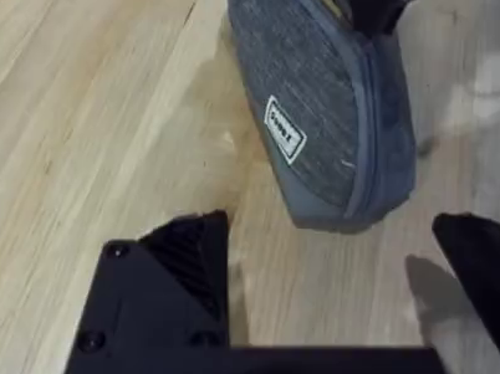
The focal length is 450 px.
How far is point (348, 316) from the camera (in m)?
0.25
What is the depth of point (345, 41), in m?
0.21
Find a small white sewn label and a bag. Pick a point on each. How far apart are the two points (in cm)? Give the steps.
Small white sewn label: at (284, 128), depth ≈ 24.4 cm
Bag: at (314, 97), depth ≈ 22.8 cm
Offset in the image plane ≈ 1.9 cm
Depth offset = 24.4 - 22.8 = 1.6 cm
Straight-line distance = √(offset in the image plane² + depth offset²) = √(1.9² + 1.6²) = 2.5 cm
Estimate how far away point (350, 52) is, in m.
0.21
